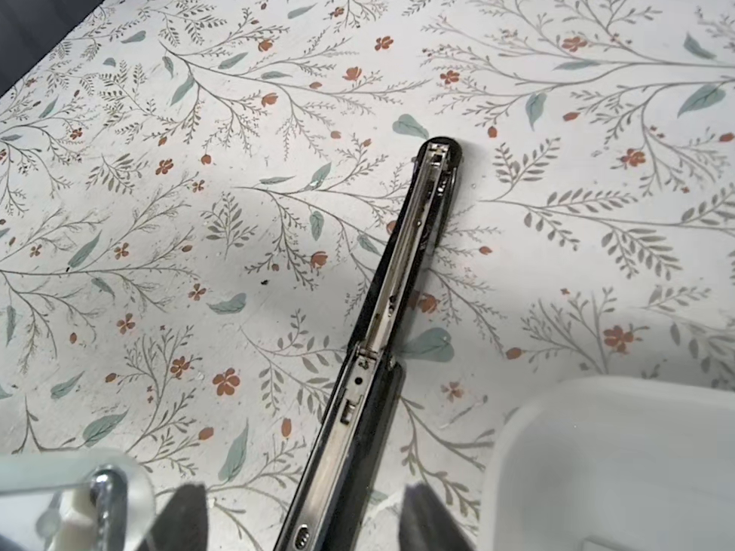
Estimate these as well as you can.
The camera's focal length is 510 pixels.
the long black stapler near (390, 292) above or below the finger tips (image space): above
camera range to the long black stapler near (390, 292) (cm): 28.3
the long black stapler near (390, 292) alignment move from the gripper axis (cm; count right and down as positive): +5.1, +7.3
